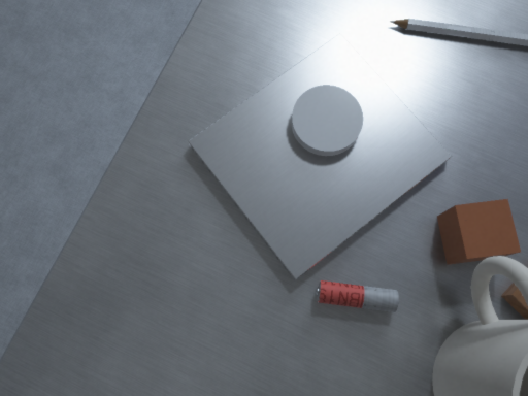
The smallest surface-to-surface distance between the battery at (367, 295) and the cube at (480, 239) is 0.041m.
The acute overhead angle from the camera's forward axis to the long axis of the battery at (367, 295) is 84 degrees.
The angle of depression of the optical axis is 76 degrees.
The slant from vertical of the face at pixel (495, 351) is 0 degrees.
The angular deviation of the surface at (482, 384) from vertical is 0 degrees.
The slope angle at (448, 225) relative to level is 90 degrees.
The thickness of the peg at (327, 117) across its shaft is 0.048m.
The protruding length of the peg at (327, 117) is 0.010m.
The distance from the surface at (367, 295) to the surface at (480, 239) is 0.076m.
